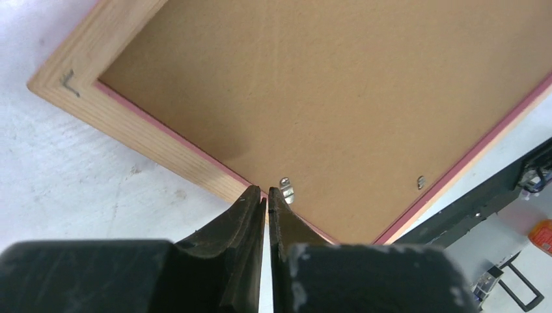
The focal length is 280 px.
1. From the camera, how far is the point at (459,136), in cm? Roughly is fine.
29 cm
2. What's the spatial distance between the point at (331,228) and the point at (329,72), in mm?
157 mm
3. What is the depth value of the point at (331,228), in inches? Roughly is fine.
11 in
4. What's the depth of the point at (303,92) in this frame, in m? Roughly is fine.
0.18 m
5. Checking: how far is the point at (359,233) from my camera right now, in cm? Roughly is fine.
30 cm
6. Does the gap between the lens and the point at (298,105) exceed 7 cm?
yep
